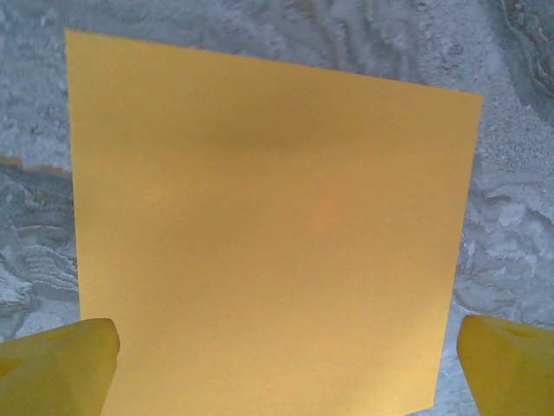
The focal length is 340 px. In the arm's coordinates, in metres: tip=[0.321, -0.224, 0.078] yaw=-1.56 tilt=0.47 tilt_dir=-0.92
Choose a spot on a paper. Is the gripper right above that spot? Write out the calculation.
Paper: pixel (268, 234)
Where the gripper would land: (232, 266)
Error right in the picture ≈ 0.017 m
Error up in the picture ≈ 0.013 m
Picture right, in the arm's axes = (cos(yaw), sin(yaw)) = (cos(-1.56), sin(-1.56)) = (0.011, -1.000)
Picture up, in the arm's axes = (-sin(yaw), cos(yaw)) = (1.000, 0.011)
Move = error right × picture right + error up × picture up = 0.017 × (0.011, -1.000) + 0.013 × (1.000, 0.011) = (0.013, -0.017) m
Target = tip + move = (0.321, -0.224) + (0.013, -0.017) = (0.334, -0.241) m
Length of the move = √(0.013² + (-0.017)²) = 0.021 m
Lined up (within 0.02 m)? 0.021 ≥ 0.02, so no
